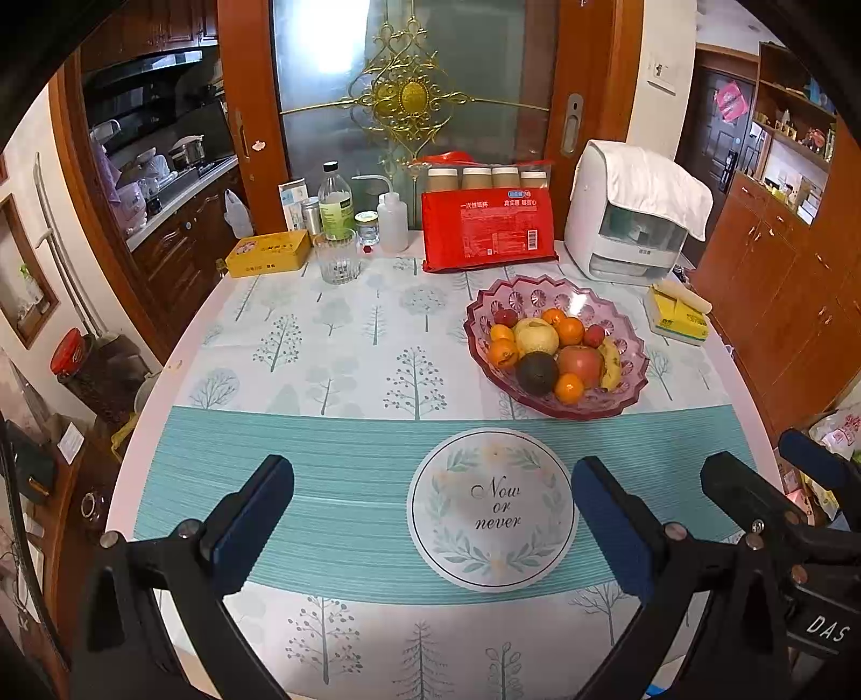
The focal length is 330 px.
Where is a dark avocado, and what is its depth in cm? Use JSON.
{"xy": [536, 370], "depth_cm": 39.5}
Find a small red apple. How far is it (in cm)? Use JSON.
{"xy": [593, 336], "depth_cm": 43.2}
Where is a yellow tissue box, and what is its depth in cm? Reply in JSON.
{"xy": [282, 251], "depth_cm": 61.8}
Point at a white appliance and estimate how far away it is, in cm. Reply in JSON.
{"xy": [635, 202], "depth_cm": 46.1}
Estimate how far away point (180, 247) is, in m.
1.190
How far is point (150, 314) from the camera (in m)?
0.992
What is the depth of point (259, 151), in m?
0.583
